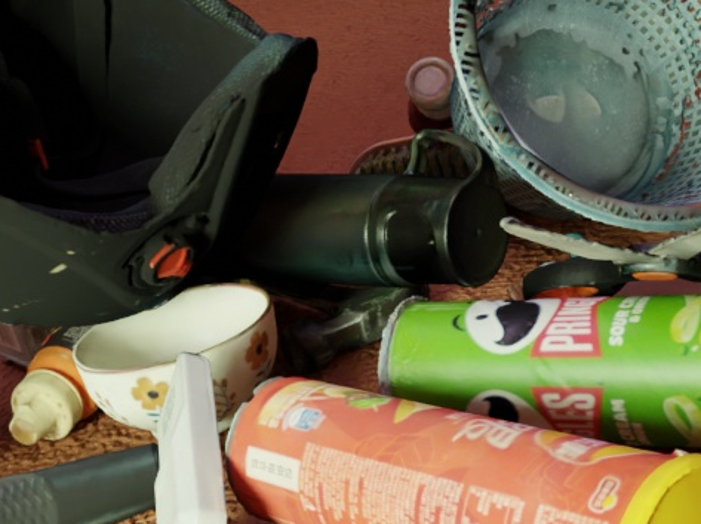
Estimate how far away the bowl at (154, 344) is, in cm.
75.4
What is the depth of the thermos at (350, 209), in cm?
82.0
